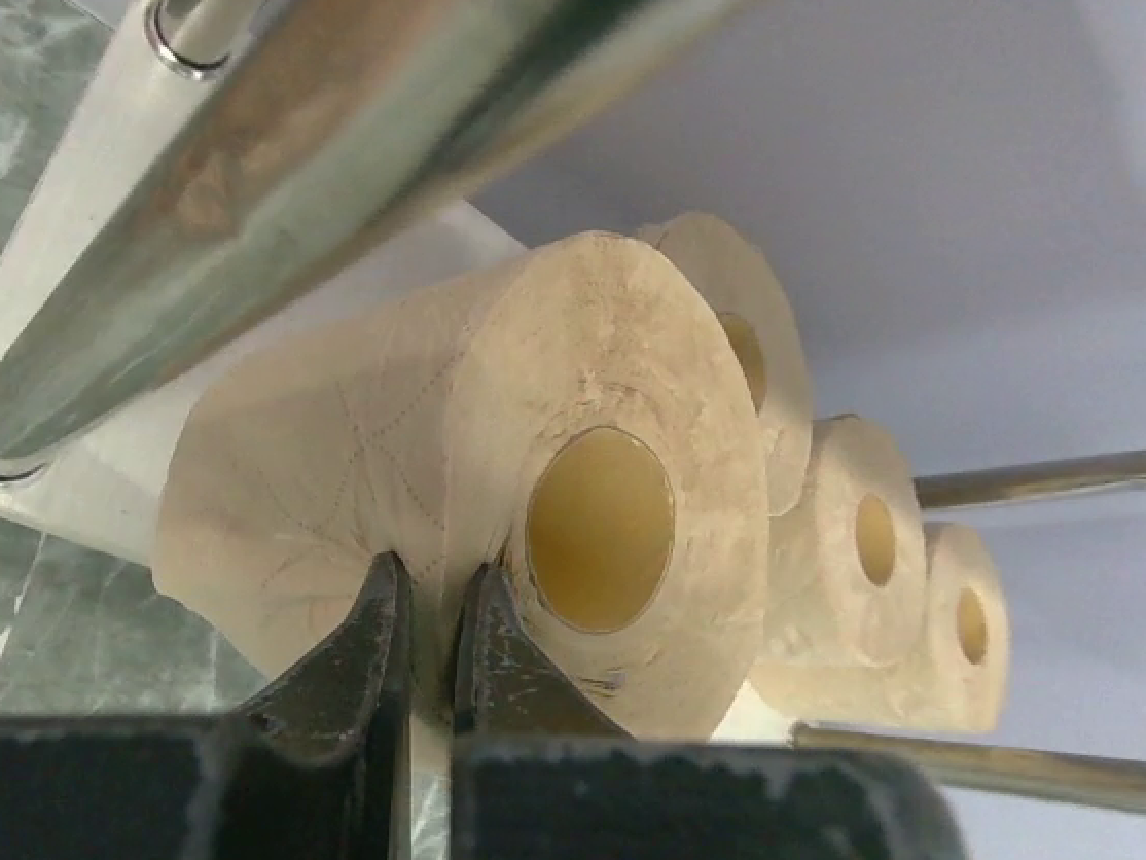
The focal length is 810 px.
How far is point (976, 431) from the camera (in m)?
0.58
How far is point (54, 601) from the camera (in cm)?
29.4
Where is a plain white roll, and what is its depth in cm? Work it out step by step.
Location: (846, 585)
Endpoints: (840, 662), (858, 418)
Apparent span = sqrt((858 - 840)^2 + (662 - 418)^2) = 245 px
Real span ≈ 10.9 cm
Distance from the camera = focal length * real span / apparent span = 810 * 10.9 / 245 = 36.0 cm
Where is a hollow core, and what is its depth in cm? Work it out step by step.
Location: (599, 540)
Endpoints: (600, 428), (600, 630)
Apparent span = 630 - 428 = 202 px
Real span ≈ 4.0 cm
Distance from the camera = focal length * real span / apparent span = 810 * 4.0 / 202 = 16.0 cm
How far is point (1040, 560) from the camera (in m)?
0.64
